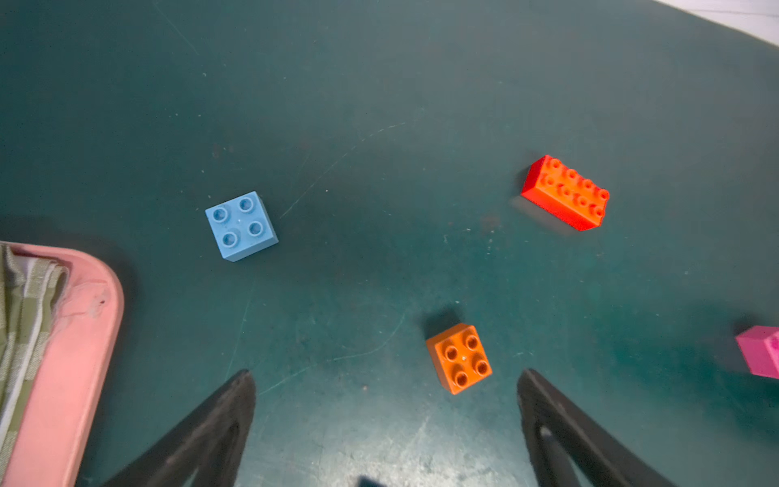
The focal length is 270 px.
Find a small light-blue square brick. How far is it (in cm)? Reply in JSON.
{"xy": [239, 226], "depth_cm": 17.7}
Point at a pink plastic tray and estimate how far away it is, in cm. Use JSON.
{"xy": [72, 358], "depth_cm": 15.6}
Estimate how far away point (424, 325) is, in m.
0.20
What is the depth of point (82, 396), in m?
0.15
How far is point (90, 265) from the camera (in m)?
0.16
